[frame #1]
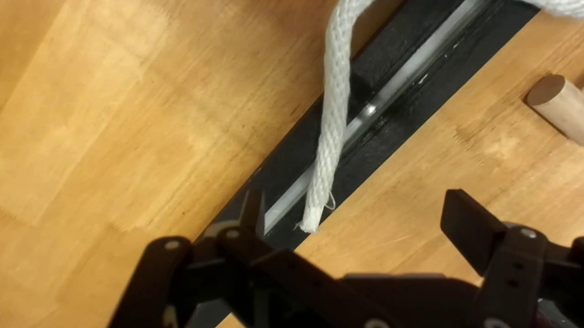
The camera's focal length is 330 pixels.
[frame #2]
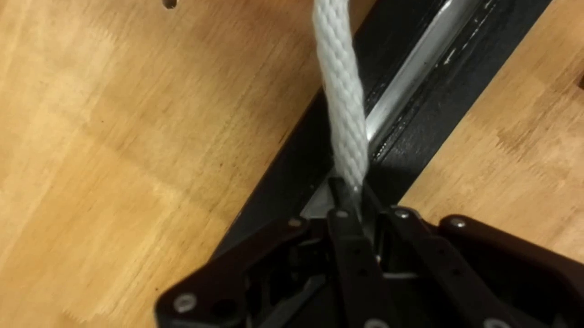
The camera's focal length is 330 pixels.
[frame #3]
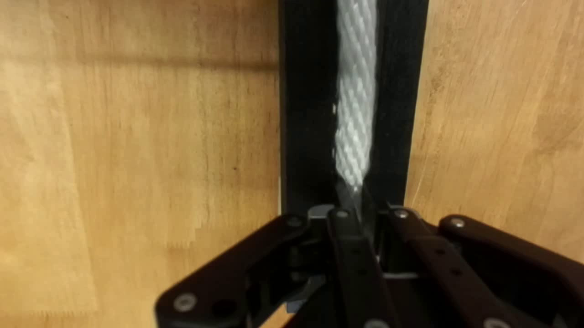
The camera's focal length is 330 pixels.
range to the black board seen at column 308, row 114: 158 millimeters
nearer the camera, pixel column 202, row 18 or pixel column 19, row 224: pixel column 202, row 18
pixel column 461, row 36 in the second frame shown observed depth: 162 millimeters
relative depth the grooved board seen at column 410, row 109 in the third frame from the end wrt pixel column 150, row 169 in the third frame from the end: -85 millimeters
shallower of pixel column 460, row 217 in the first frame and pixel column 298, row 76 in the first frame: pixel column 460, row 217 in the first frame
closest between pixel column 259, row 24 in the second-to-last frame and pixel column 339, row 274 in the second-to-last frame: pixel column 339, row 274 in the second-to-last frame
